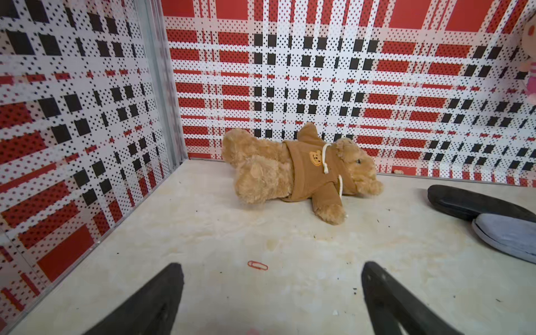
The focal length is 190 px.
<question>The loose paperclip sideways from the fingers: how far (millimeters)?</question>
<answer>18 millimetres left</answer>
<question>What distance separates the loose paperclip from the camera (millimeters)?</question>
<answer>254 millimetres</answer>
